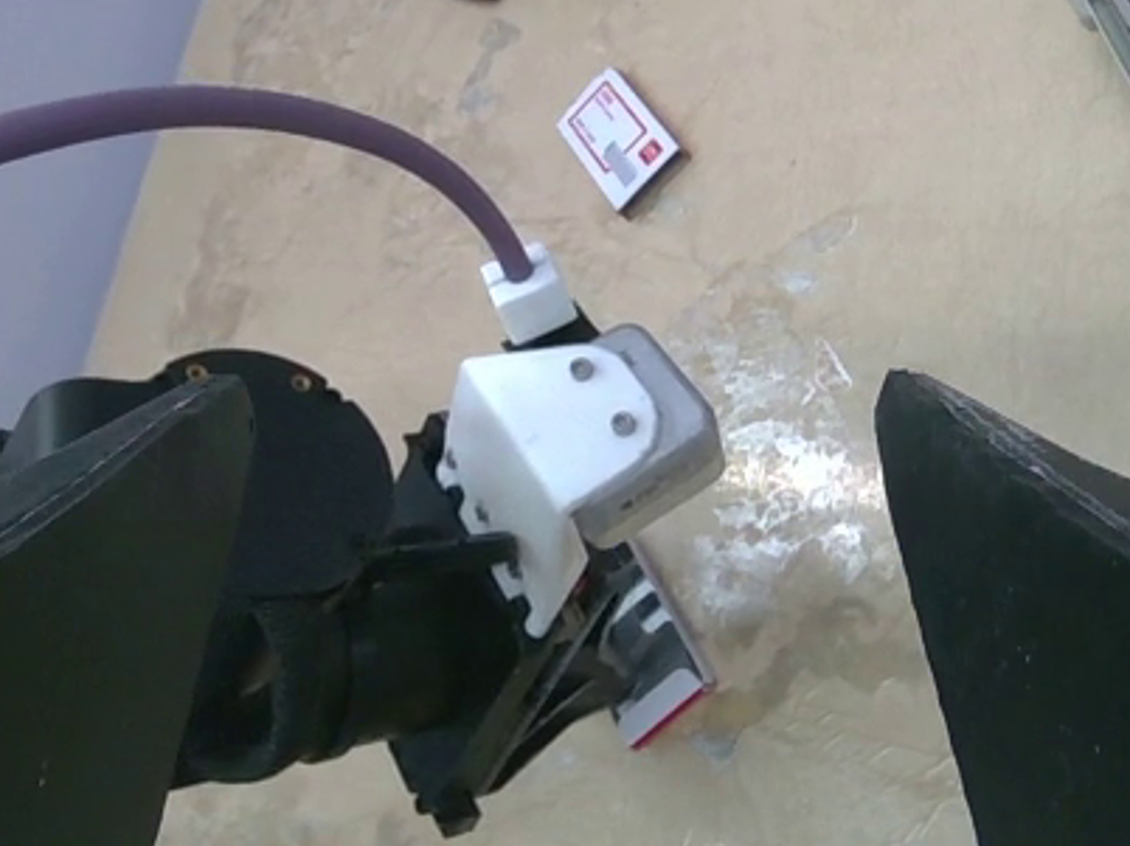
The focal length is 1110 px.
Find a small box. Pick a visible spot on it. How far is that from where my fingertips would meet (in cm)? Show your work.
Where the fingertips would meet: at (557, 400), depth ≈ 14.9 cm
Small box: at (611, 130), depth ≈ 49.6 cm
Ahead = object depth - fingertip depth = 49.6 - 14.9 = 34.7 cm
Right of the fingertips ≈ 2.1 cm
Down from the fingertips ≈ -7.9 cm
Straight-line distance = √(ahead² + right² + down²) = √(34.7² + 2.1² + (-7.9)²) = 35.6 cm
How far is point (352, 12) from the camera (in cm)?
69.7
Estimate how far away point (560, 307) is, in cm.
27.6
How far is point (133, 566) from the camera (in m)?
0.113
